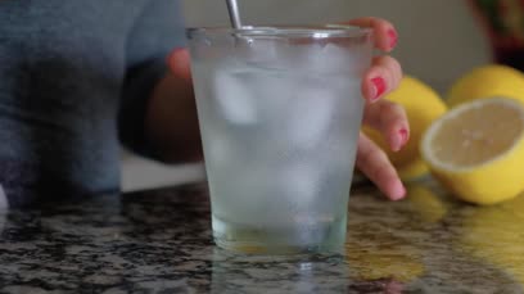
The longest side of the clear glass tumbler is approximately 94 mm.
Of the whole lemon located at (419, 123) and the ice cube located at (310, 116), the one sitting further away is the whole lemon.
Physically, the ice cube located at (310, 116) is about 27 mm in length.
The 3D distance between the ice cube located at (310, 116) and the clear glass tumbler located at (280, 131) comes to 14 mm.
